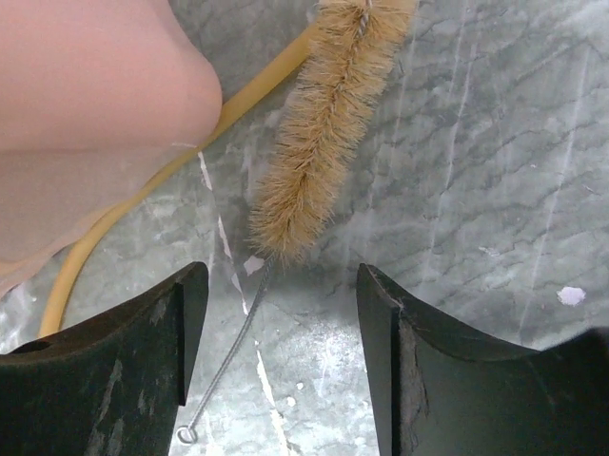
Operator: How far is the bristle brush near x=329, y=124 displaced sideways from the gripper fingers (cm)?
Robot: 1.7 centimetres to the right.
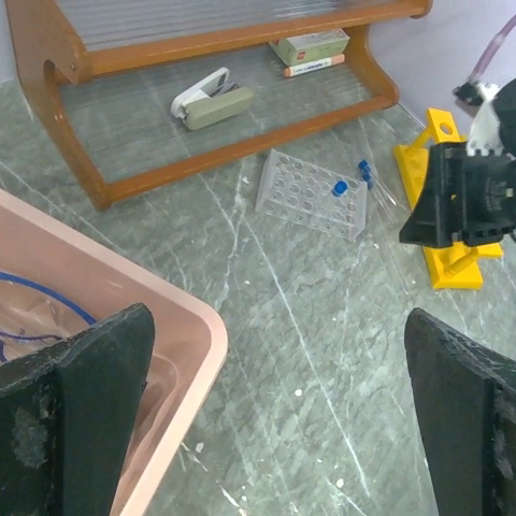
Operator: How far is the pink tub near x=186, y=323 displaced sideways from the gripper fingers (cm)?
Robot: 7.5 centimetres to the left.
